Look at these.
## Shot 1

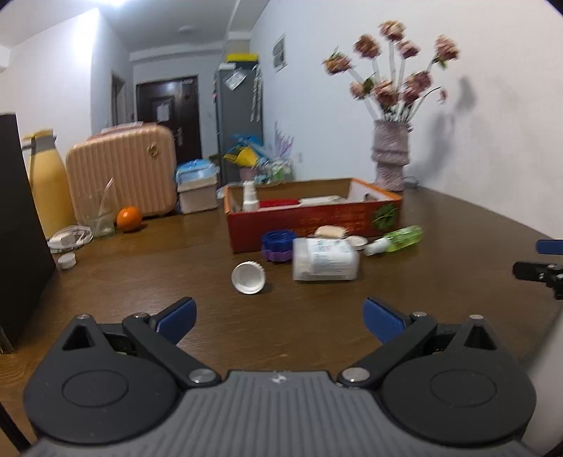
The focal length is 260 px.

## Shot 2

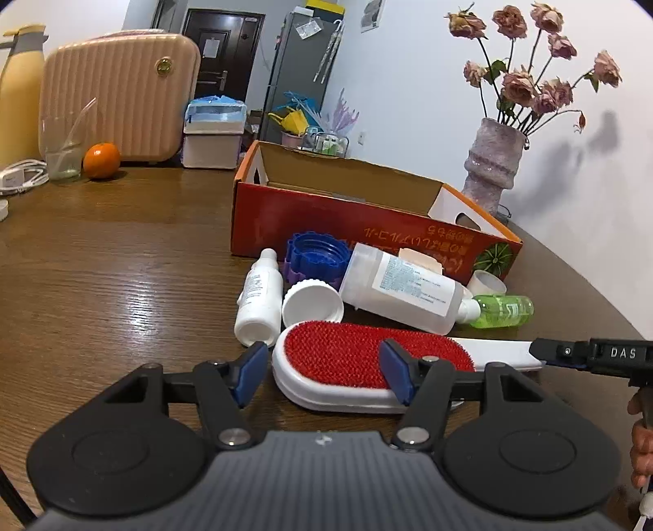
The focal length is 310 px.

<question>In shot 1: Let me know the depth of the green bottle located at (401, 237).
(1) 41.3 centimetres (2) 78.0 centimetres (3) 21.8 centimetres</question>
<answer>1</answer>
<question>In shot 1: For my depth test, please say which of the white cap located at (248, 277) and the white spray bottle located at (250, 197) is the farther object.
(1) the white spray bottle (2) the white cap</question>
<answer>1</answer>
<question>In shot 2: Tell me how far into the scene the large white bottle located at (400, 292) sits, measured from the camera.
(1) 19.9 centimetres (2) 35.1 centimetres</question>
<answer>1</answer>
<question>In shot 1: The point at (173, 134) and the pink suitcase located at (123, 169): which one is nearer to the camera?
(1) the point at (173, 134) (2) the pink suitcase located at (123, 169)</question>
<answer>2</answer>
